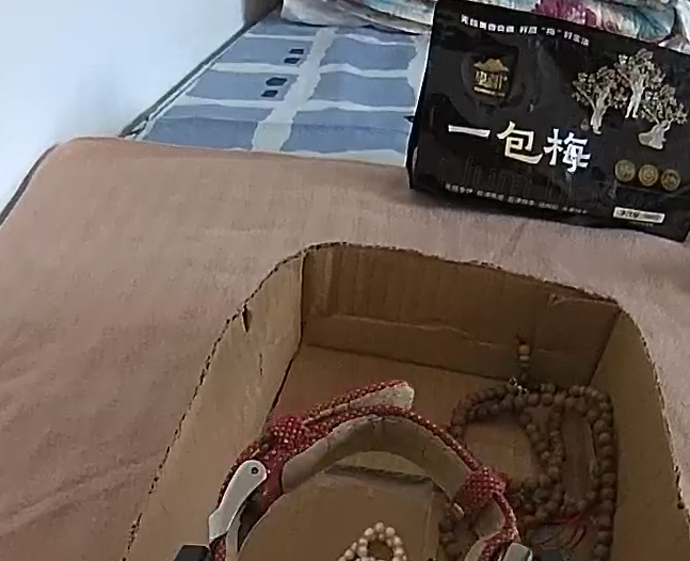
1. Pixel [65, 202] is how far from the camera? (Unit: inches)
Roughly 18.0 inches.
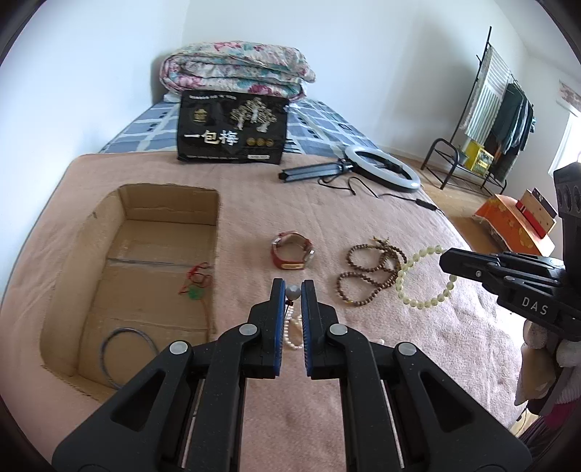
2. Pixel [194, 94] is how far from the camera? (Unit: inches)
Roughly 14.3 inches.
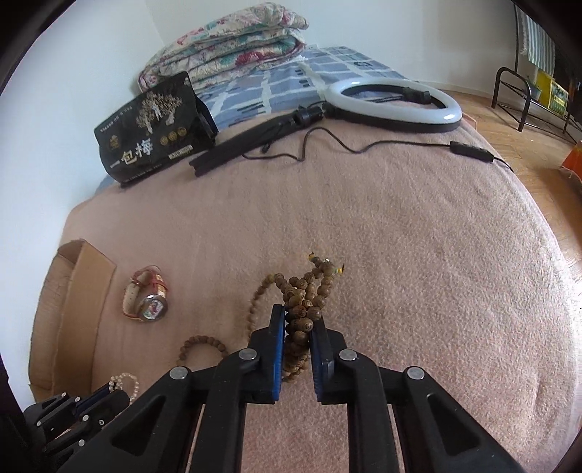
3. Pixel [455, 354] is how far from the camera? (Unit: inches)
Roughly 4.6 inches.
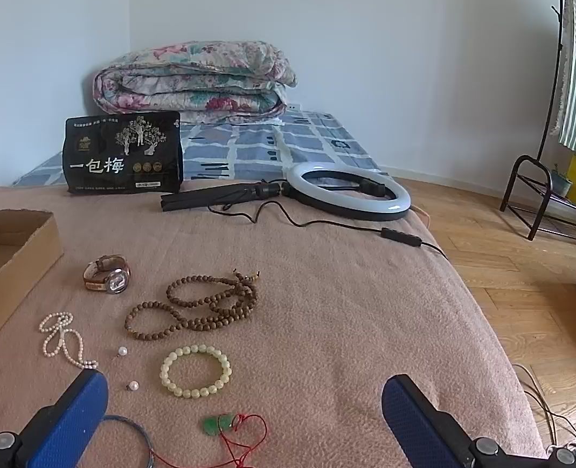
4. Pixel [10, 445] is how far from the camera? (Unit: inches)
Roughly 1.8 inches.
